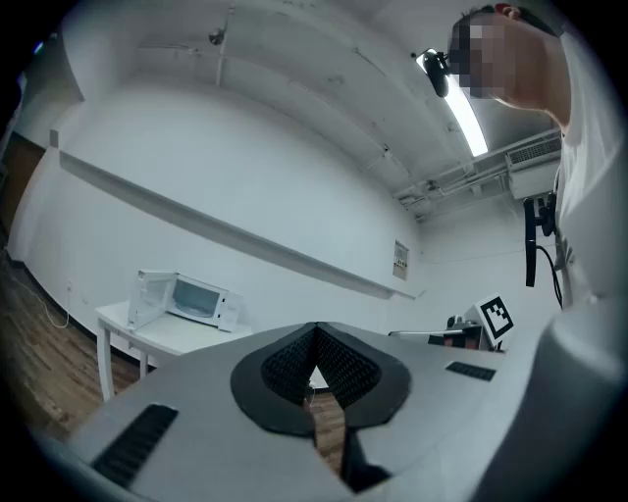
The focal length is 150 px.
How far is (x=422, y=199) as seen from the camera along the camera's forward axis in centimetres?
202.0

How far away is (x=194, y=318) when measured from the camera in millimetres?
694

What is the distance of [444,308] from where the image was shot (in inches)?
66.12

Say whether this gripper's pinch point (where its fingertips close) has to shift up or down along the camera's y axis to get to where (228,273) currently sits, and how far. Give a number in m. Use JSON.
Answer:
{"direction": "down", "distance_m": 0.131}

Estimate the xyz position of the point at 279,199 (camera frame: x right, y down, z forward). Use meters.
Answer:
(-0.321, -0.459, 1.267)

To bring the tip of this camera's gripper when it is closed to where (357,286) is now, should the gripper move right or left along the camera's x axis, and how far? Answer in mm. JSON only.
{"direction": "right", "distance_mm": 496}

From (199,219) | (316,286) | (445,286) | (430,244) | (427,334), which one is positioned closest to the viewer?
(427,334)

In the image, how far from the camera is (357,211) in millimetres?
1698

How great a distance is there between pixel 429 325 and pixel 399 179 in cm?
222.4

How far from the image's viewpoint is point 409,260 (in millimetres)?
2103

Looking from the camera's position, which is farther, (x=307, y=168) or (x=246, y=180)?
(x=307, y=168)

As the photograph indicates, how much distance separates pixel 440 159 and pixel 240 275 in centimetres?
272.3

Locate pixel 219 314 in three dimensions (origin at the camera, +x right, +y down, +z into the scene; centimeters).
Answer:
(-58.4, 39.0, 77.3)

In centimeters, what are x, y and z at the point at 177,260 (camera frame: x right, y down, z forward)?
(-110.2, 7.7, 93.1)

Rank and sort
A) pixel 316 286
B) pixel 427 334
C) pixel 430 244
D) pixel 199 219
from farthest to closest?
1. pixel 430 244
2. pixel 316 286
3. pixel 199 219
4. pixel 427 334

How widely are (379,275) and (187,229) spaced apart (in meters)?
2.02

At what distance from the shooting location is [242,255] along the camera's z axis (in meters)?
1.19

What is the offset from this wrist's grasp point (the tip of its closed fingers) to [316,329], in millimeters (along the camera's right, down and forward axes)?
(-7, 4, -11)

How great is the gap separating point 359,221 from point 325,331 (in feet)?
5.65

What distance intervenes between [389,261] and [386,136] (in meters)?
1.62

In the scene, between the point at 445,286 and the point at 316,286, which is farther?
the point at 445,286

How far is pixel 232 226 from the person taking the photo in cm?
109.8

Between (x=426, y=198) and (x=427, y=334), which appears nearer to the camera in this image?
(x=427, y=334)

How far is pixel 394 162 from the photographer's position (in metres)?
1.60

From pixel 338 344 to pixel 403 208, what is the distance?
2771mm

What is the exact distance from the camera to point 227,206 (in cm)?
105.4

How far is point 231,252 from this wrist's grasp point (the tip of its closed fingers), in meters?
1.26
